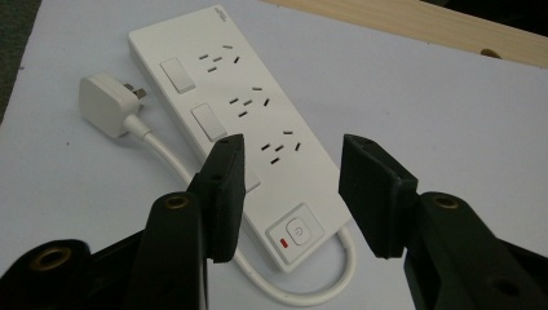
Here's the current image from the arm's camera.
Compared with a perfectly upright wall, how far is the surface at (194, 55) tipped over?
89°
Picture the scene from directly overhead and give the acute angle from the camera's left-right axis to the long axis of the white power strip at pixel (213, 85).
54°
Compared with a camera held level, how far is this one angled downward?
65°
